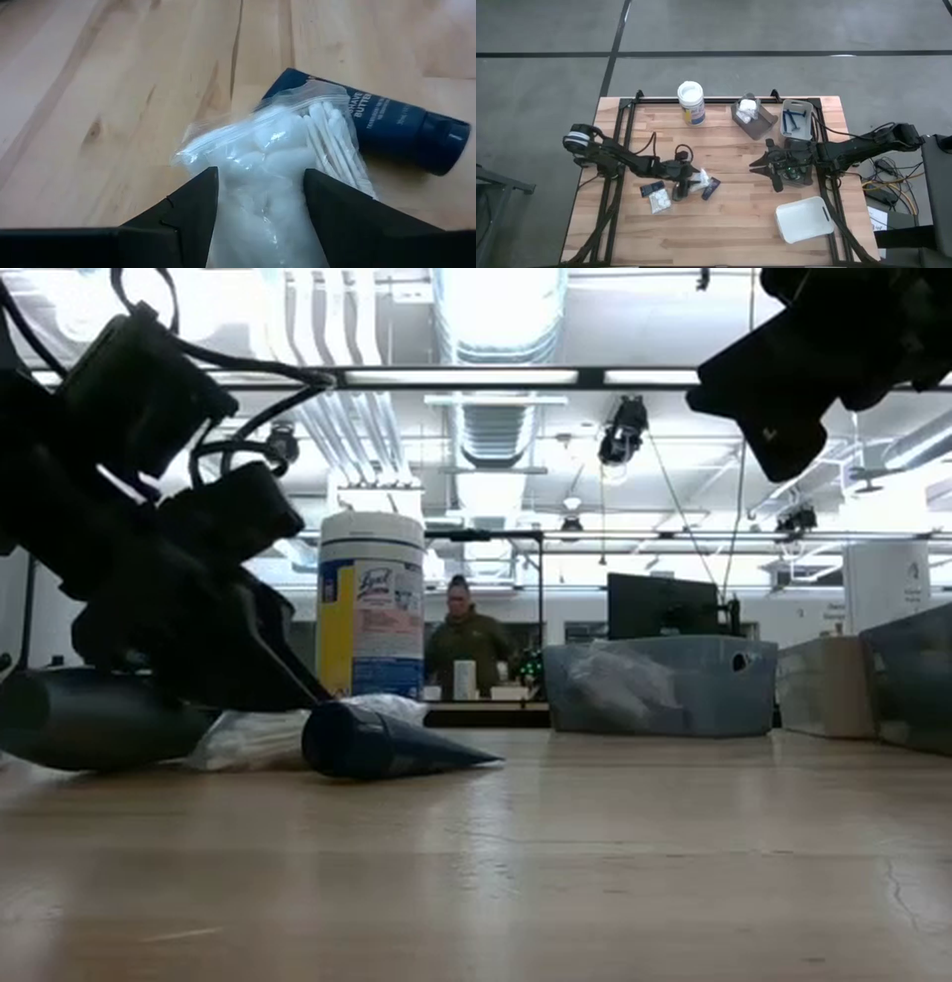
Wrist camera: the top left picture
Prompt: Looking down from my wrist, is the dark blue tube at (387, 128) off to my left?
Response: no

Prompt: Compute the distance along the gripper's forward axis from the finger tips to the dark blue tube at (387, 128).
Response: Approx. 14 mm.

